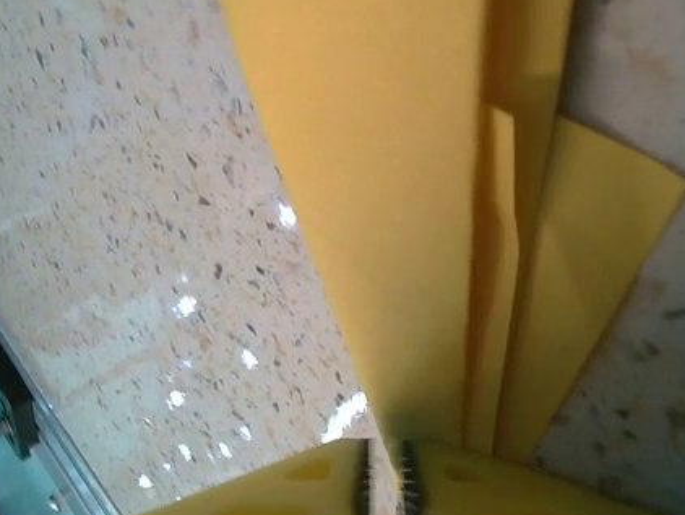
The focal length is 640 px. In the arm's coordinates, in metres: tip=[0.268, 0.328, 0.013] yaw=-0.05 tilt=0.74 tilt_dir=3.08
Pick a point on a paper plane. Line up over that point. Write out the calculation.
Paper plane: pixel (377, 82)
Where the gripper would land: (395, 464)
Gap right in the image ≈ -0.003 m
Gap up in the image ≈ 0.057 m
Image right, in the arm's axes = (cos(yaw), sin(yaw)) = (cos(-0.05), sin(-0.05)) = (0.999, -0.050)
Image up, in the arm's axes = (-sin(yaw), cos(yaw)) = (0.050, 0.999)
Move = gap right × image right + gap up × image up = -0.003 × (0.999, -0.050) + 0.057 × (0.050, 0.999) = (0.000, 0.057) m
New position = tip + move = (0.268, 0.328) + (0.000, 0.057) = (0.268, 0.385) m
Length of the move = √(0.000² + 0.057²) = 0.057 m
Lined up before the move (within 0.02 m)? 0.057 ≥ 0.02, so no
